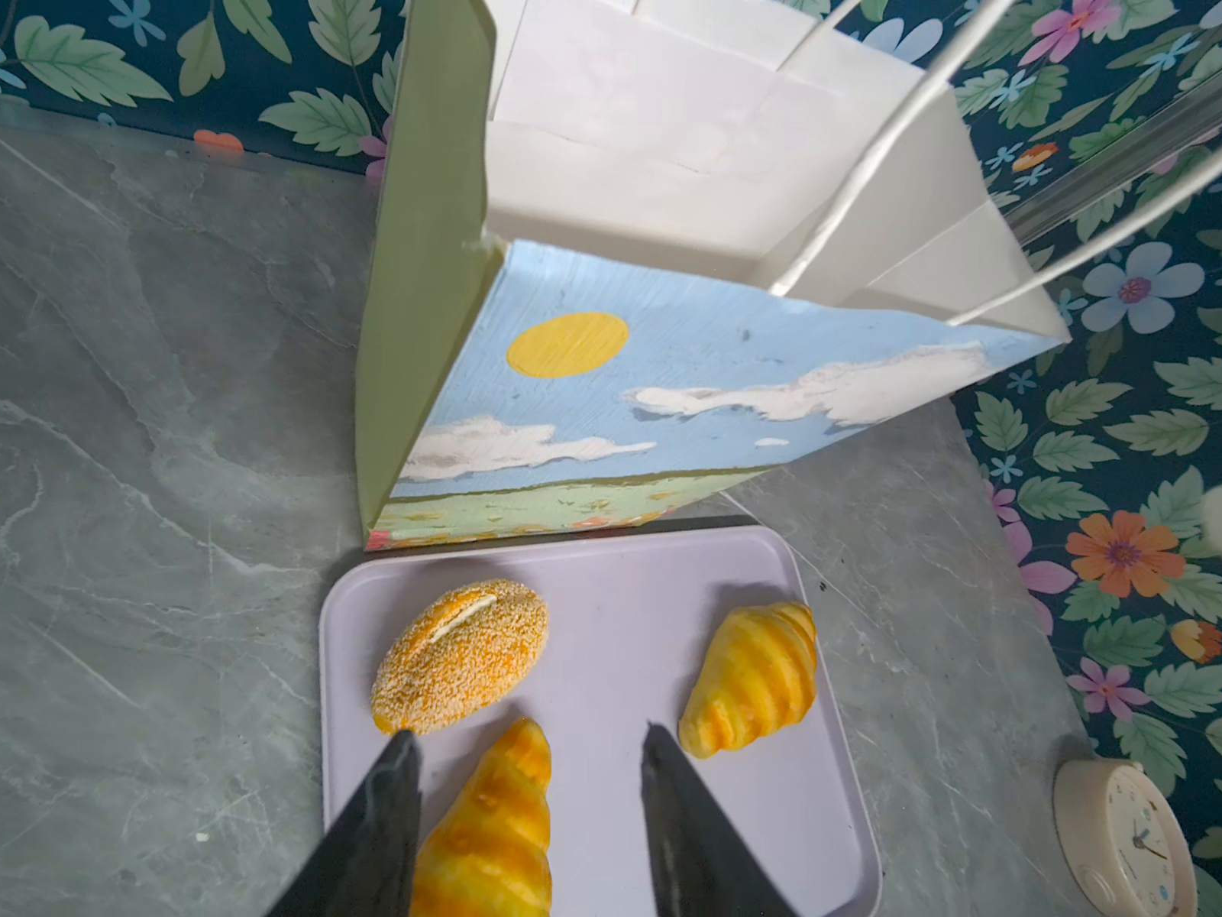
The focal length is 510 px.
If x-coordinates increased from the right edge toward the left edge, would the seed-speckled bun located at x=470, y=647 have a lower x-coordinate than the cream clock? No
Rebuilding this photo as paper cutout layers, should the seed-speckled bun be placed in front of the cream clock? Yes
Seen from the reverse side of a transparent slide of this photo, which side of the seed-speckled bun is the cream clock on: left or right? Left
